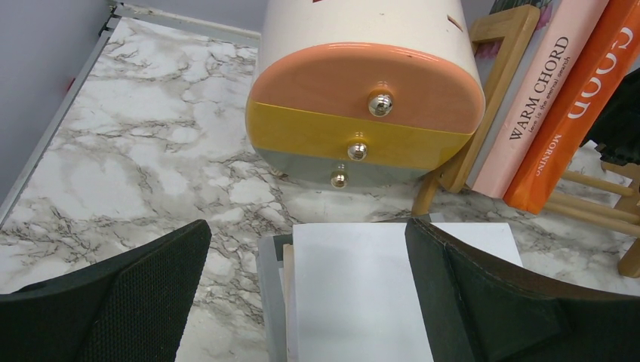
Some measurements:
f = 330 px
Prompt: Determine whether the orange book at 612,48 is positioned to the right of the gripper in the frame.
Response: Yes.

